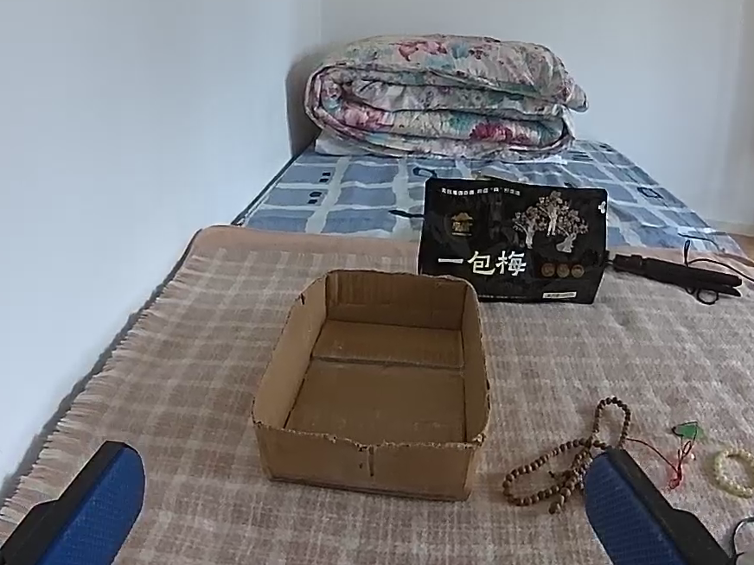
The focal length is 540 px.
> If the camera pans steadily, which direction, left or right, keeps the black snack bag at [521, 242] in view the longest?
right
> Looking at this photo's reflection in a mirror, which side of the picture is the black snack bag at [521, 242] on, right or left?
left
